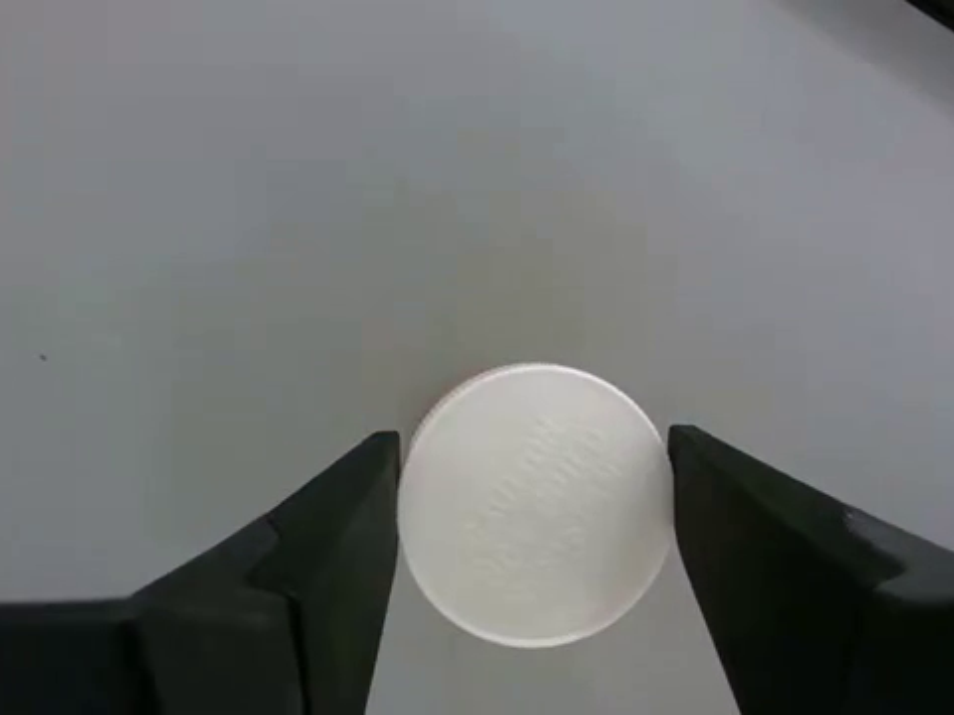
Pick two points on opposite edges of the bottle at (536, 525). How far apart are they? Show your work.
Physical size: about 4.6 cm
Edge pixels: (536, 364), (536, 648)
Size in pixels = 648 - 364 = 284 px
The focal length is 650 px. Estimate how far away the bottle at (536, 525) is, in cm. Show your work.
Depth = focal length * physical size / size in pixels = 650 * 4.6 / 284 = 10.5 cm
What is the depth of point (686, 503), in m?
0.10
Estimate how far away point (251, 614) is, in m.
0.06
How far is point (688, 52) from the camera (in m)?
0.17
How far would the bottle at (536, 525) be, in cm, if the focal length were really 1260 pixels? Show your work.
Depth = focal length * physical size / size in pixels = 1260 * 4.6 / 284 = 20.4 cm
